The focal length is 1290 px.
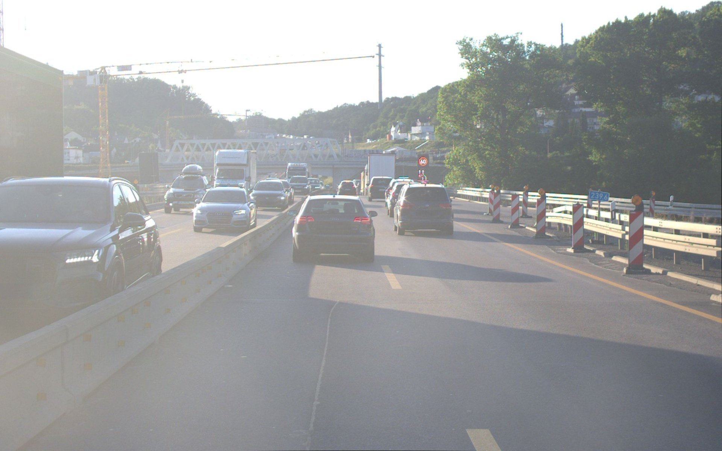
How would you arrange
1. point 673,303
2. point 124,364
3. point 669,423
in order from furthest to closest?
point 673,303
point 124,364
point 669,423

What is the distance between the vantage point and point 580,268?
25.9 meters

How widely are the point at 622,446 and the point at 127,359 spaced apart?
15.1 ft

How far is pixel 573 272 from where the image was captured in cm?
2465

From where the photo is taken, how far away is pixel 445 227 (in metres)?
39.9

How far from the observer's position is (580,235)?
128ft

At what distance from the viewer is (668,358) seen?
12.2 m

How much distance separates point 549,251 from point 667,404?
2229 centimetres

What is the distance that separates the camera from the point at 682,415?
9.08 metres

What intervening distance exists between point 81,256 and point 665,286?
436 inches

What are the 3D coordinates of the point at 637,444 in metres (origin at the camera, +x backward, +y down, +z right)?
(-8.01, 1.38, 1.73)

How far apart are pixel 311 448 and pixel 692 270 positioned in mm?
18388

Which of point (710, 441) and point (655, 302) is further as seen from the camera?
point (655, 302)

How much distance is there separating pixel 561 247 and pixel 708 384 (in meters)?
23.4

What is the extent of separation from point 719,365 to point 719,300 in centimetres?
717

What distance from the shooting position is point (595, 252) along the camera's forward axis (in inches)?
1243

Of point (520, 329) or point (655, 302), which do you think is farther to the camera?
point (655, 302)

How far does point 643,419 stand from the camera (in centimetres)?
890

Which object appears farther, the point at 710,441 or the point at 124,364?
the point at 124,364

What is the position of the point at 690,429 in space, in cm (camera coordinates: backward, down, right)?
(-853, 138, 220)

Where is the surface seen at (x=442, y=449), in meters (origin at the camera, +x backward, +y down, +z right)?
(-7.89, 1.39, 0.51)

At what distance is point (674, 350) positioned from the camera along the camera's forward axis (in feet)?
42.4

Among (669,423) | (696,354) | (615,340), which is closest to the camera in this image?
(669,423)
